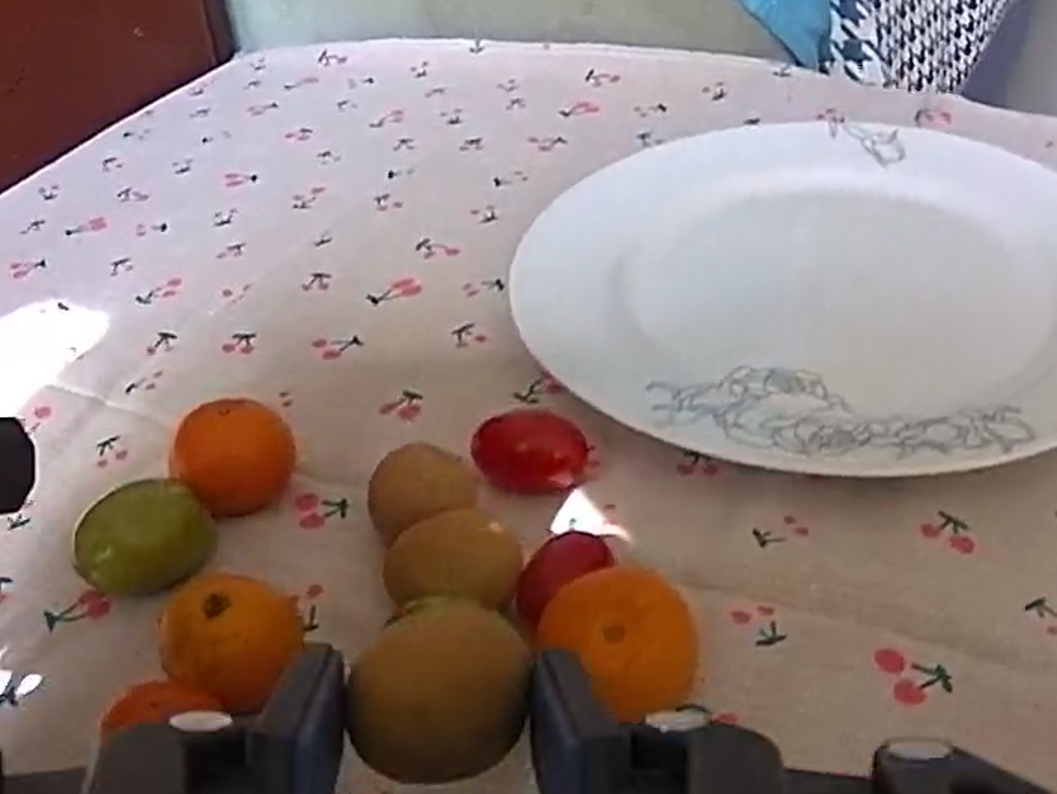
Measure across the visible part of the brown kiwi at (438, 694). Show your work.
Real size ≈ 2.2 cm
Edges: (438, 604), (438, 782)
Apparent size = 782 − 604 = 178 px
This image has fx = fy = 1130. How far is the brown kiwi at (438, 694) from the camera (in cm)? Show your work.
Depth = focal length × real size ÷ apparent size = 1130 × 2.2 ÷ 178 = 14.0 cm
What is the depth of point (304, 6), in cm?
58.6
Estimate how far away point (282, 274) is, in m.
0.392
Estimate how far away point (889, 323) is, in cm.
31.5
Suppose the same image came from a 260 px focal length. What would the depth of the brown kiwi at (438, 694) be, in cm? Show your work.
Depth = focal length × real size ÷ apparent size = 260 × 2.2 ÷ 178 = 3.2 cm
